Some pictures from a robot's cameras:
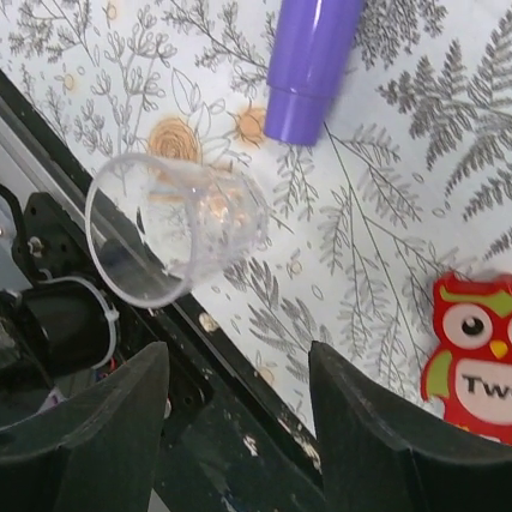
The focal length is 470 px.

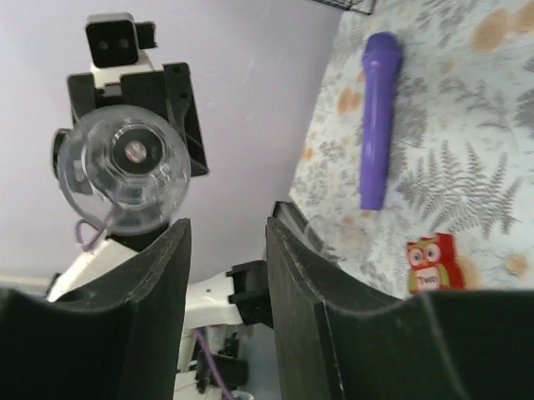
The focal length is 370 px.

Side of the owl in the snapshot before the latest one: right.
